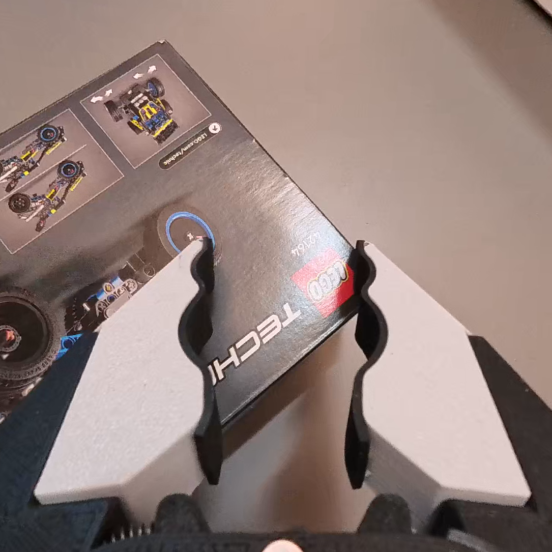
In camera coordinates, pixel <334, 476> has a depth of 195 mm.
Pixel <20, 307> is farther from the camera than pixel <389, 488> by 75 mm.
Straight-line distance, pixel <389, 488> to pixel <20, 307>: 134 mm.
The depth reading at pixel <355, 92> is 258 mm.
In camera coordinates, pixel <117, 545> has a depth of 51 mm.
